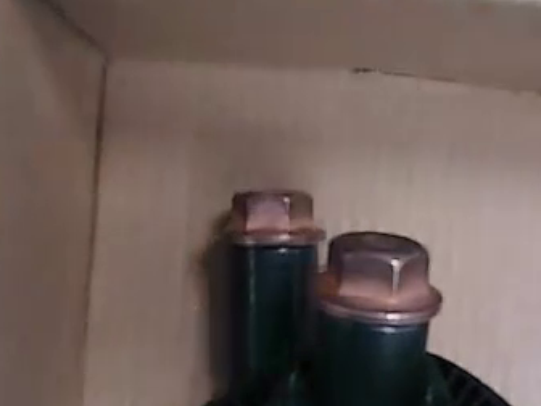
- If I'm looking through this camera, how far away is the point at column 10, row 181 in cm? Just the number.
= 12.4
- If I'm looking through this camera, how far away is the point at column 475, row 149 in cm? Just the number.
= 15.0
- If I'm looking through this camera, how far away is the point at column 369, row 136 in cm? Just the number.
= 15.1
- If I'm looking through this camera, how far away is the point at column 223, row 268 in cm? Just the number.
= 15.3
